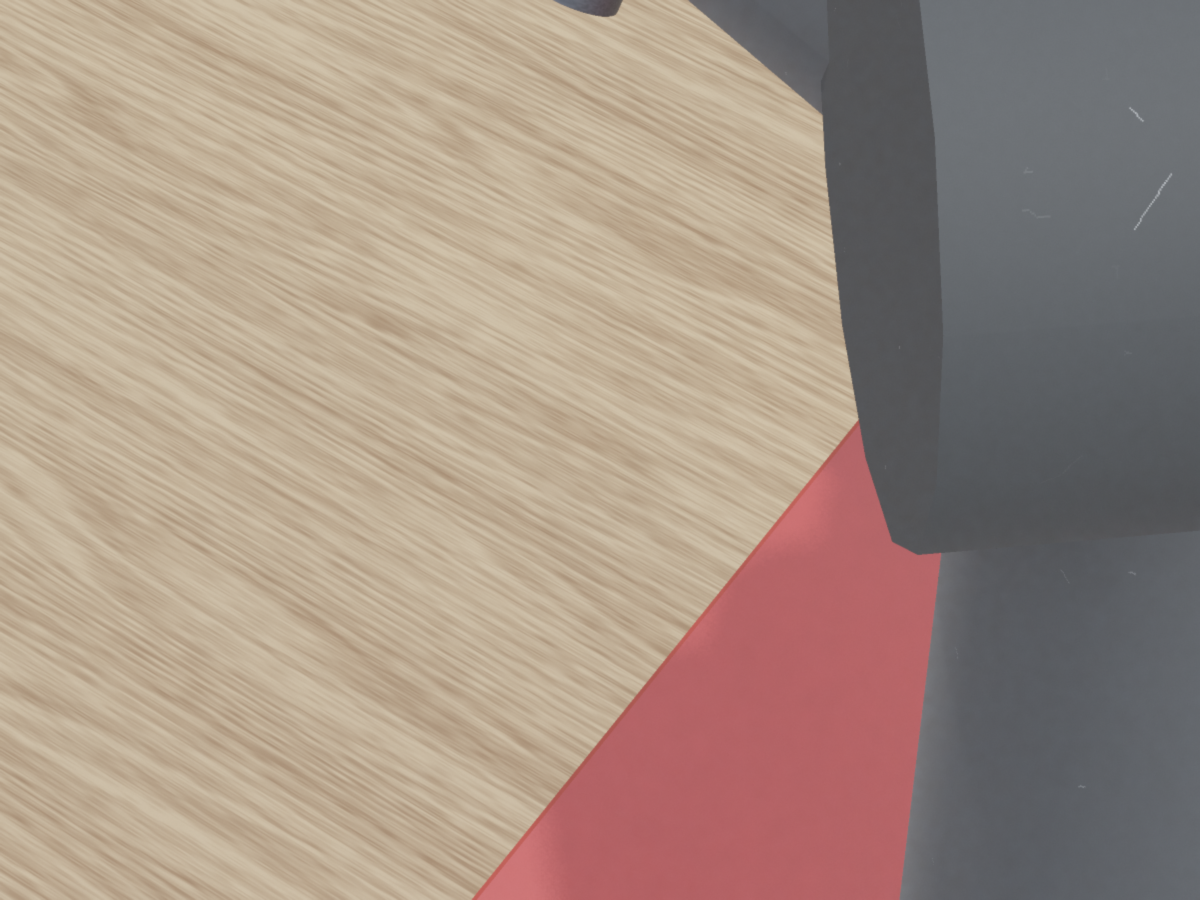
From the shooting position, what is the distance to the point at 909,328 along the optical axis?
45.0cm

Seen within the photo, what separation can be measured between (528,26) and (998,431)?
1.672 m

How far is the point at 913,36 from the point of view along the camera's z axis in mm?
426

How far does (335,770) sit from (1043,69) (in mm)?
1401

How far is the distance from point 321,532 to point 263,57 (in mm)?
332

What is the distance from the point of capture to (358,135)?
2.038m

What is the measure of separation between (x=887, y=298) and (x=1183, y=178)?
5.7 cm

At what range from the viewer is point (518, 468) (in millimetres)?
1901

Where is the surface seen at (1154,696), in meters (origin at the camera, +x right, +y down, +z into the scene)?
(0.078, 0.035, 0.514)

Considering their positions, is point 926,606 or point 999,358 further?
point 926,606

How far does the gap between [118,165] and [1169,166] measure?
1.645 metres

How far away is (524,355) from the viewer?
6.381 feet

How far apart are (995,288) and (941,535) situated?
4.4 cm

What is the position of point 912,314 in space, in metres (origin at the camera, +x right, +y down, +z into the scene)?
(0.038, -0.017, 0.446)

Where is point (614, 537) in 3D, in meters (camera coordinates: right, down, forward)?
(0.007, 0.045, 1.875)

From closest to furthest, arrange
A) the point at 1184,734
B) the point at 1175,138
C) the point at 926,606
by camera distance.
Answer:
1. the point at 1175,138
2. the point at 1184,734
3. the point at 926,606

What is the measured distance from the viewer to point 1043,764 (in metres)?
0.541

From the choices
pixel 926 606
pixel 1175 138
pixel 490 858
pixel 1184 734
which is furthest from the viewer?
pixel 490 858

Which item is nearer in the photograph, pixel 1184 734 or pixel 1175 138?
pixel 1175 138

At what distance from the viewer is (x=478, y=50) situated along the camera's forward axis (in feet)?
6.807

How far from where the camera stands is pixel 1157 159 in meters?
0.419

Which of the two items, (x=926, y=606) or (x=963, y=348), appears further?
(x=926, y=606)

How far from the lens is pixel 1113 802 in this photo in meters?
0.539
